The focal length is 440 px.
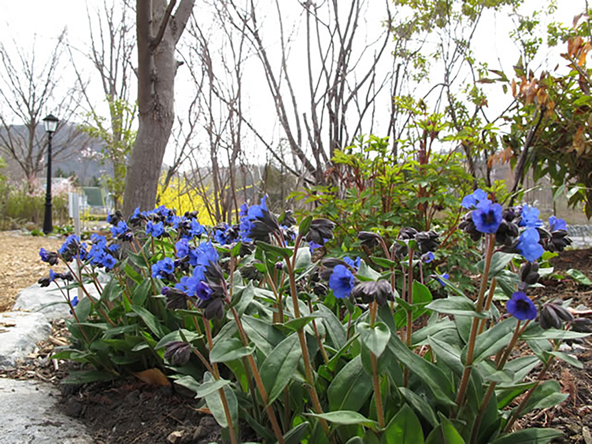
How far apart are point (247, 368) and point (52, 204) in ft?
49.4

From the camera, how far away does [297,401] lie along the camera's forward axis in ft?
4.55

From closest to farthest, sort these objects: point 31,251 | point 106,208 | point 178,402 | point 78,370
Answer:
point 178,402 → point 78,370 → point 31,251 → point 106,208

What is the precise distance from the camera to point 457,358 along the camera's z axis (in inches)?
45.3

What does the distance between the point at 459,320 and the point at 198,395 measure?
30.7 inches

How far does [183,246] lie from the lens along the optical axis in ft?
5.49

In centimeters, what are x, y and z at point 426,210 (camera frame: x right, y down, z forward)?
(94, -9, 316)

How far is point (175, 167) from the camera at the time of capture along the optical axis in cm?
644

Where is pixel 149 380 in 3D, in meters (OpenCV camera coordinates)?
(-0.69, 0.74, 2.05)

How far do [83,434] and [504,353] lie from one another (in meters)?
1.57

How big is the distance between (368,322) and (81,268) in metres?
1.49

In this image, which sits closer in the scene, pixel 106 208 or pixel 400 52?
pixel 400 52

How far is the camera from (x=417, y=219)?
3.25 m

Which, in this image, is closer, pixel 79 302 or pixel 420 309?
pixel 420 309

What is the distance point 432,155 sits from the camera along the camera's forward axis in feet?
10.5

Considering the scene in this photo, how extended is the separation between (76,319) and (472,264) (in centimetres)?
234

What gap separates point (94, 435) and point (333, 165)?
2.89 meters

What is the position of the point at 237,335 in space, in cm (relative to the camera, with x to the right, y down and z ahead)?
(-19, 38, 146)

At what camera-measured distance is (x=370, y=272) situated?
1.45 meters

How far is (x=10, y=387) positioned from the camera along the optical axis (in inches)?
81.9

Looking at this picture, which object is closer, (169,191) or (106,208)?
(169,191)

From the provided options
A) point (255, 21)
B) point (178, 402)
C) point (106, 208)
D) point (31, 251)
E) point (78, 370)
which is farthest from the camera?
point (106, 208)

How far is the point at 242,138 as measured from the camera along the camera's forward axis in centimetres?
530
